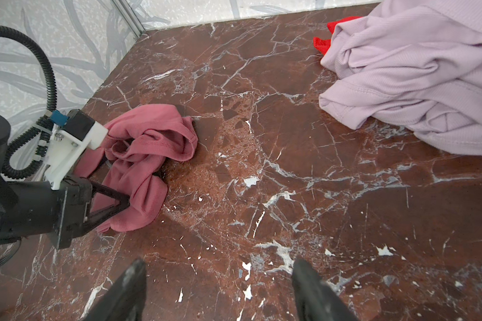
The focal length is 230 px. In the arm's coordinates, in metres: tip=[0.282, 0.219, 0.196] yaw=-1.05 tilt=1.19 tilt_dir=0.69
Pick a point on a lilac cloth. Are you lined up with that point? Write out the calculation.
Lilac cloth: pixel (440, 65)
Spot straight below the gripper: (289, 309)
Offset right in the image ≈ 0.180 m
Offset up in the image ≈ 0.151 m
Image right, in the arm's axes = (cos(yaw), sin(yaw)) = (cos(-1.05), sin(-1.05)) = (0.498, -0.867)
Image up, in the arm's axes = (-sin(yaw), cos(yaw)) = (0.867, 0.498)
Move = offset right · image right + offset up · image up = 0.180 · (0.498, -0.867) + 0.151 · (0.867, 0.498) = (0.221, -0.081) m
New position = tip + move = (0.282, 0.219) + (0.221, -0.081) = (0.503, 0.138) m
Distance to move = √(0.221² + (-0.081)²) = 0.235 m
Lined up (within 0.02 m)? 0.235 ≥ 0.02, so no
